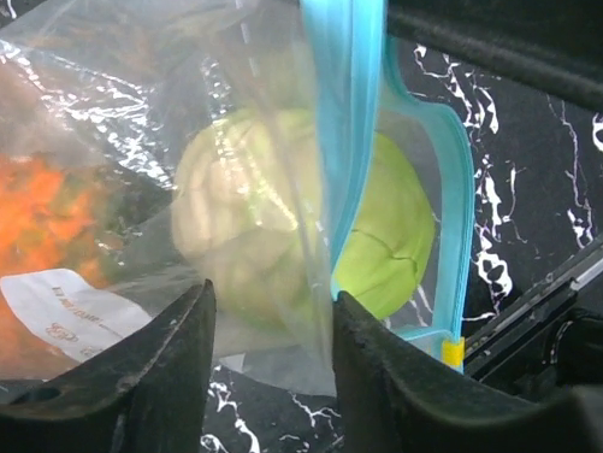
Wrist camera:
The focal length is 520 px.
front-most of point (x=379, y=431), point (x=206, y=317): point (x=379, y=431)
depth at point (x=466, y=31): 80 mm
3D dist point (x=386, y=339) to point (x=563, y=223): 386 mm
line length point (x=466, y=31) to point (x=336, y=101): 26 mm
